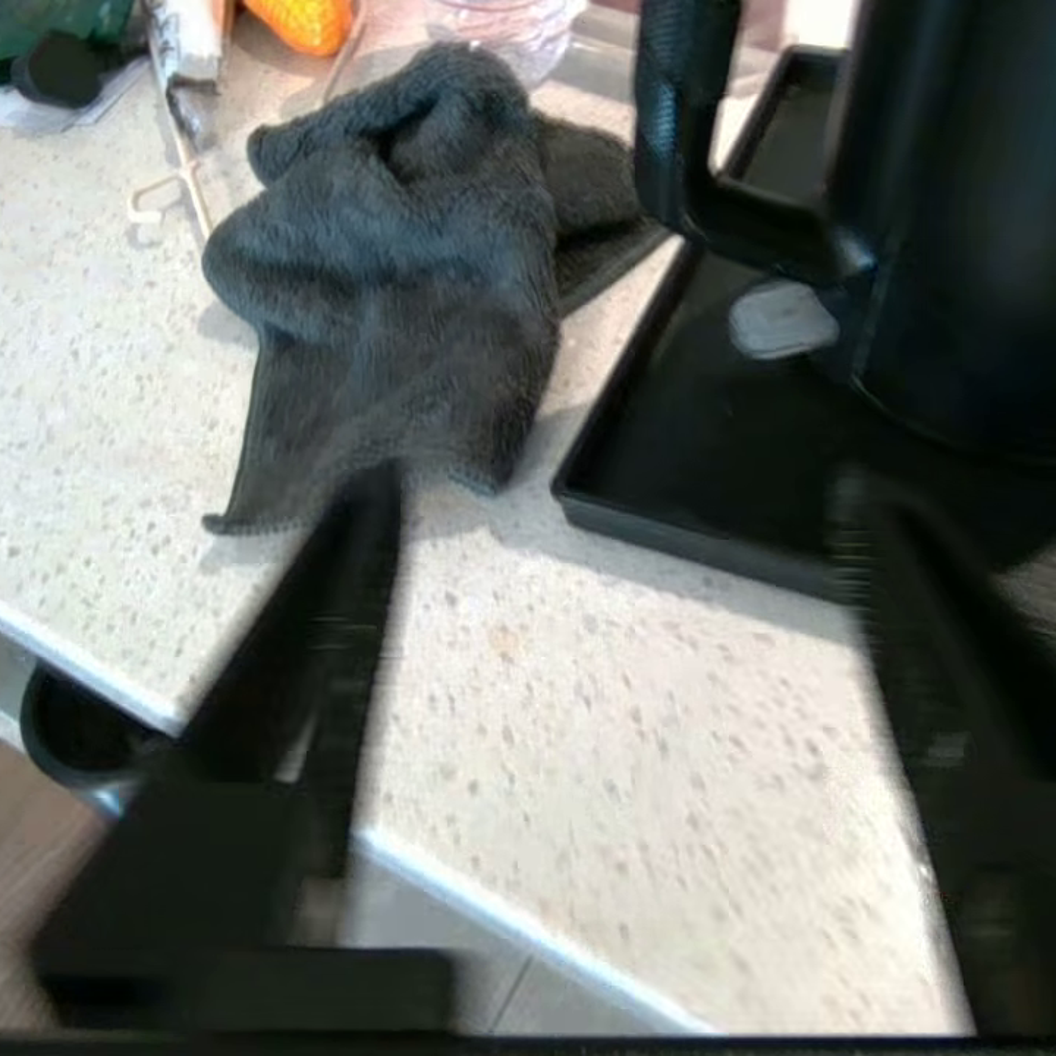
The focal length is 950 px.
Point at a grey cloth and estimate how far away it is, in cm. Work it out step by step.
Location: (446, 222)
Opposite edges: (237, 533), (520, 85)
Apparent size = sqrt((520 - 237)^2 + (533 - 85)^2) = 530 px
True size ≈ 17.6 cm
Distance from the camera = focal length * true size / apparent size = 950 * 17.6 / 530 = 31.5 cm
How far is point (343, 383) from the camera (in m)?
0.309
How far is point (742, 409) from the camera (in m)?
0.287
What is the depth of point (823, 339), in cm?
27.9
